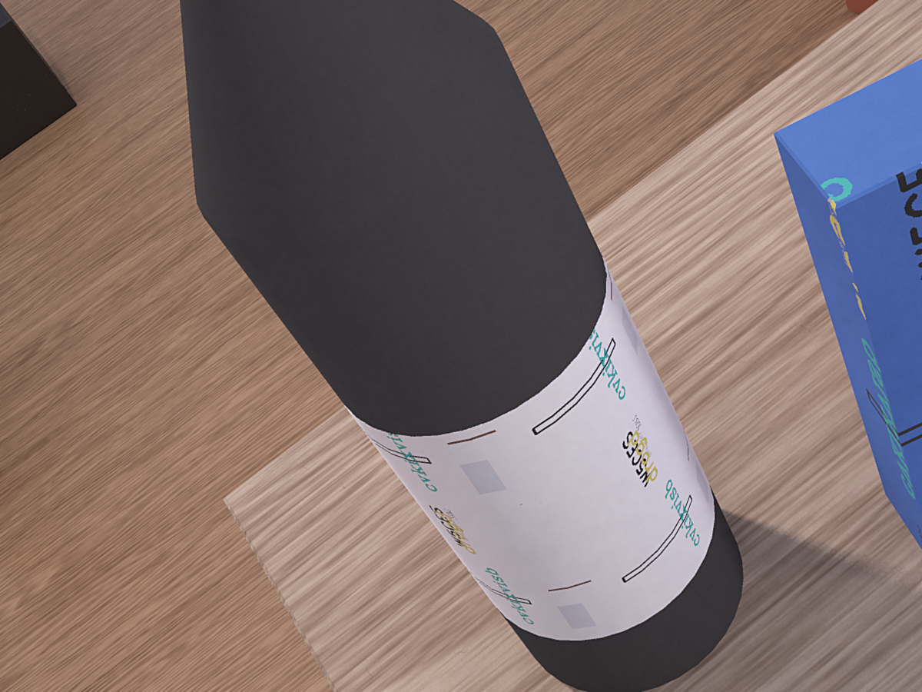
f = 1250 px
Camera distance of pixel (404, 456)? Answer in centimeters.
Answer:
35.8 centimetres
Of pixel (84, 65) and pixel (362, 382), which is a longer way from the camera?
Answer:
Pixel (84, 65)
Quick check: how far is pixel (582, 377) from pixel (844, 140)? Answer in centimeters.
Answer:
9.3 centimetres
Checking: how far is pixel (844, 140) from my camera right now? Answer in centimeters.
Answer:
32.4 centimetres
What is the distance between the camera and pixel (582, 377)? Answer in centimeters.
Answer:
34.5 centimetres
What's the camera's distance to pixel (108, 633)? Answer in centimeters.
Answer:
152.3 centimetres
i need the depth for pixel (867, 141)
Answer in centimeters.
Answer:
32.0 centimetres
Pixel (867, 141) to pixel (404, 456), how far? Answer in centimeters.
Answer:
15.2 centimetres
